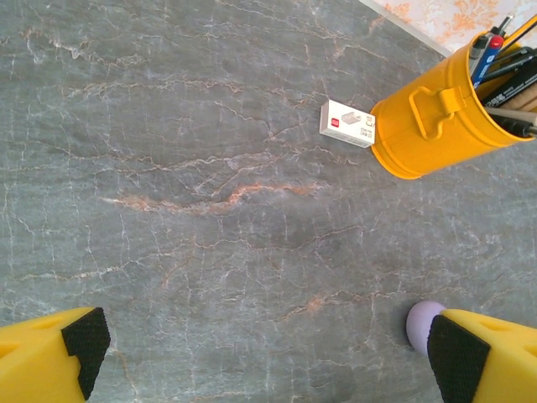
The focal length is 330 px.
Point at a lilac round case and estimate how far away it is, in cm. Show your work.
Pixel: (423, 321)
Endpoints: (413, 346), (430, 301)
Size in the image = √((430 - 413)² + (346 - 301)²) = 48 px
Actual size ≈ 4.4 cm
Depth = focal length · actual size / size in the image = 330 · 4.4 / 48 = 30.3 cm
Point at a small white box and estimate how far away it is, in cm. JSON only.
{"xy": [346, 122], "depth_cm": 31.4}
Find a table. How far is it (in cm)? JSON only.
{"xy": [210, 211], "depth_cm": 26.2}
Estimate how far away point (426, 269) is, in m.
0.335
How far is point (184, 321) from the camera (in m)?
0.238
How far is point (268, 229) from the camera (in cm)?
27.8
